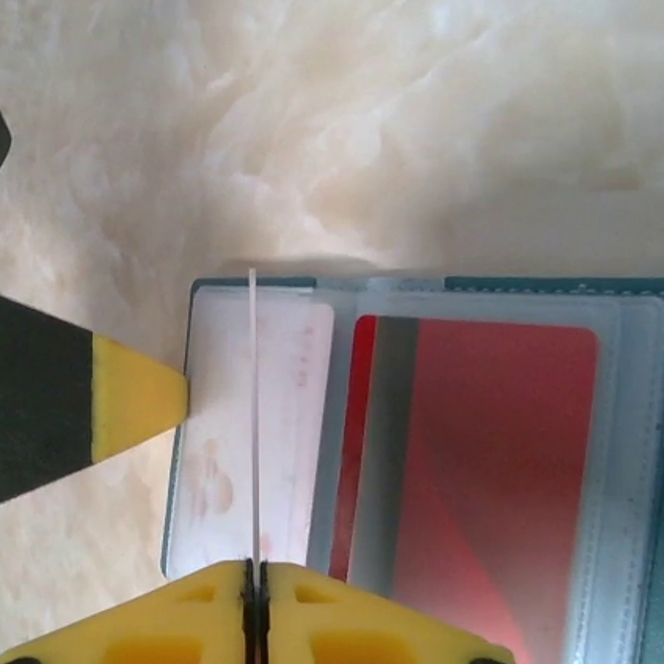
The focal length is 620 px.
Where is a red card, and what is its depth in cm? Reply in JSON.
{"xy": [498, 432], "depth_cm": 13.0}
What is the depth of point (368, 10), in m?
0.16
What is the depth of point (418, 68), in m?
0.15
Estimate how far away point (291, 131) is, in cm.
18.5
